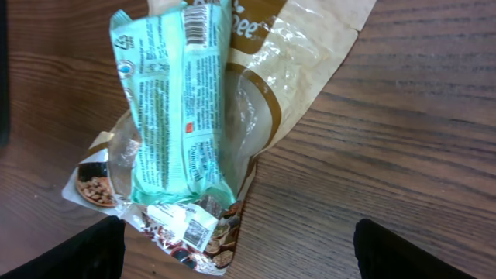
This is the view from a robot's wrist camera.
Work out how far the gripper fingertips are from the barcode at pixel (195, 12).
Answer: Around 4.8 inches to the barcode at pixel (195, 12).
What is the depth gap between the gripper fingertips and the teal tissue packet at pixel (171, 46), along the approach direction only?
Answer: It's 3.3 inches.
On which side, left or right, of the fingers is the teal tissue packet at pixel (171, 46)?
Answer: For the teal tissue packet at pixel (171, 46), it's left.
